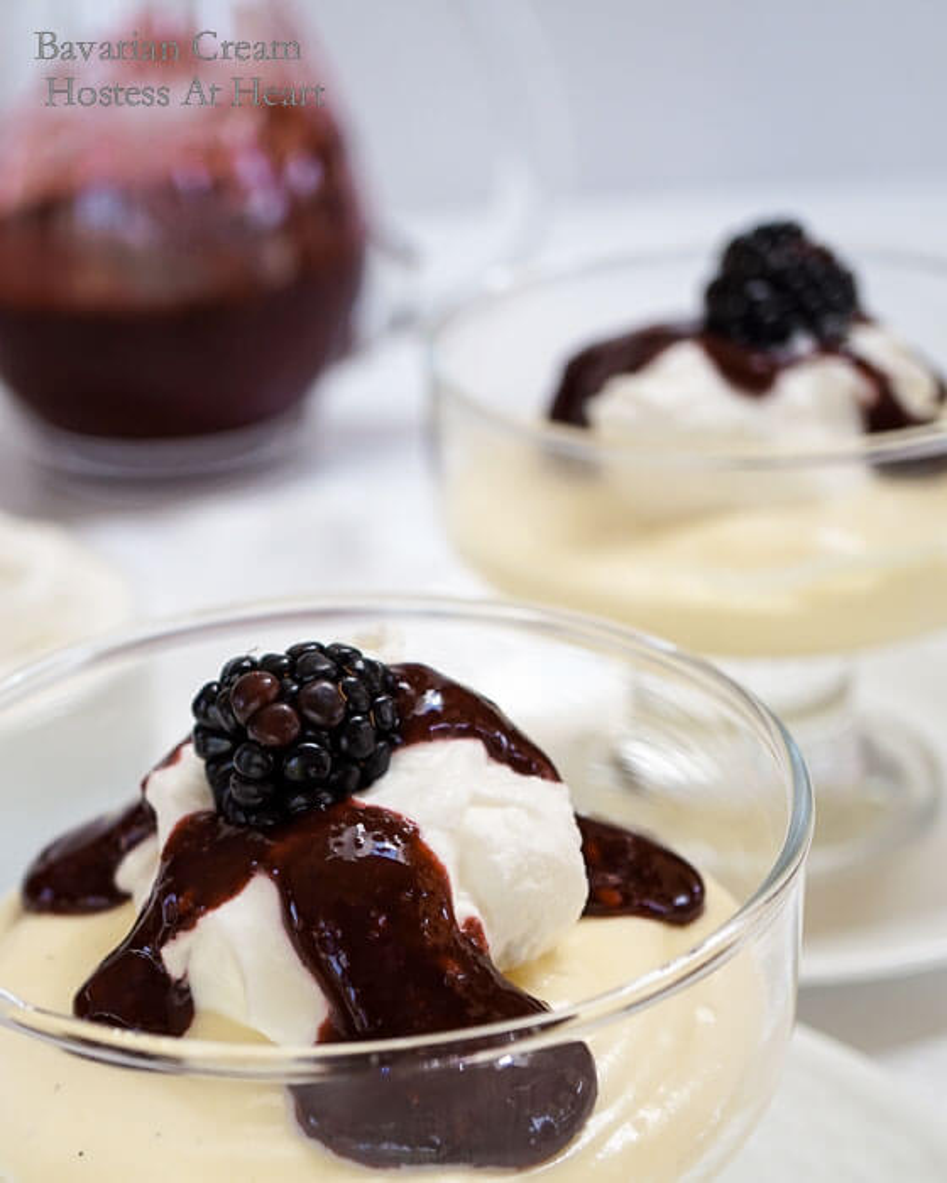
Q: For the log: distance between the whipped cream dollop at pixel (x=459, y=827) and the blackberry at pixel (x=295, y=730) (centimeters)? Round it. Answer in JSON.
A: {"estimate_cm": 2}
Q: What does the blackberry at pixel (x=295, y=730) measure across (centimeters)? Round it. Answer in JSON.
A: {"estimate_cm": 2}
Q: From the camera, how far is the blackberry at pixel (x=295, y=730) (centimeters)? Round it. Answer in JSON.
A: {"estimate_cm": 31}
